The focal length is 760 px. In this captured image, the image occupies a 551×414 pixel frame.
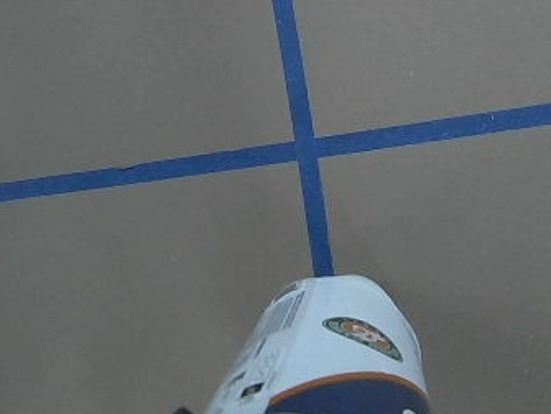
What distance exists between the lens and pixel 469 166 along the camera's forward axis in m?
0.368

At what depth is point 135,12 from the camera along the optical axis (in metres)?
0.385

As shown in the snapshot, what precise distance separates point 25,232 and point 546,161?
267 mm

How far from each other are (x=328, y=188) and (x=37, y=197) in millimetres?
156

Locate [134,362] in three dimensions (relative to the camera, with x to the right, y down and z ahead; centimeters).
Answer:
(-7.5, 8.2, 40.2)

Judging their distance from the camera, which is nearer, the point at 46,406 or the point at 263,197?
the point at 263,197

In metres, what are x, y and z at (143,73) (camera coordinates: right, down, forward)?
(-0.068, -0.070, 0.388)

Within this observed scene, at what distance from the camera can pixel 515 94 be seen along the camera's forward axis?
36.2 centimetres

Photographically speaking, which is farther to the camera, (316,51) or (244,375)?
(316,51)

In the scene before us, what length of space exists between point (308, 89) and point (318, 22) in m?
0.034

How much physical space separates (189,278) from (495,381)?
0.156m

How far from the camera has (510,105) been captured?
36.3 cm

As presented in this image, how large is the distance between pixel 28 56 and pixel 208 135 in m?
0.108

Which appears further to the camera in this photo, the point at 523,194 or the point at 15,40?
the point at 15,40

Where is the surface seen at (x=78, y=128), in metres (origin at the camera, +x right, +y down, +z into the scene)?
(-0.105, -0.041, 0.395)

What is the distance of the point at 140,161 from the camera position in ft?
1.285

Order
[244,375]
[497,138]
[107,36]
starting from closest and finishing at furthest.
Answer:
[244,375], [497,138], [107,36]

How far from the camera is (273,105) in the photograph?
1.245ft

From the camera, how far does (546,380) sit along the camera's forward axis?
37.2 cm

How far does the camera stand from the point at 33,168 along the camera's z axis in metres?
0.401

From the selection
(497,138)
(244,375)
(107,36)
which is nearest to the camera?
(244,375)

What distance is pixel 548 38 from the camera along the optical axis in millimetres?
358

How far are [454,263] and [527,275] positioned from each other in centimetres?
3.3
